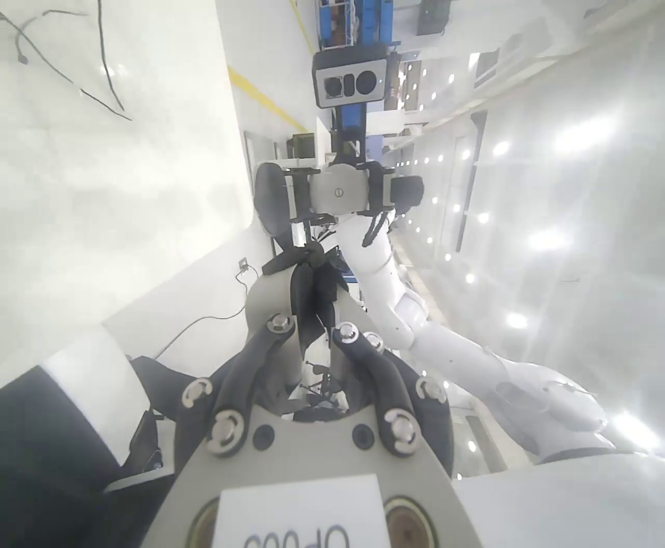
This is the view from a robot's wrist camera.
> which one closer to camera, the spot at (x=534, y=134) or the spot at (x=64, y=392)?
The spot at (x=64, y=392).
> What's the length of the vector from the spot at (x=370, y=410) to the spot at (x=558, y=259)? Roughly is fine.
~533 cm.
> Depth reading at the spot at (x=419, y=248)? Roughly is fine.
~688 cm.
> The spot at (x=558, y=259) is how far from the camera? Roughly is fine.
~374 cm.
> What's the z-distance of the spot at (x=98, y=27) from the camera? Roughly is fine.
~22 cm.
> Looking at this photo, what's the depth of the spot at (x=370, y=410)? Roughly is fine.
~7 cm.
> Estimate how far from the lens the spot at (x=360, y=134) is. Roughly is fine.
~26 cm.
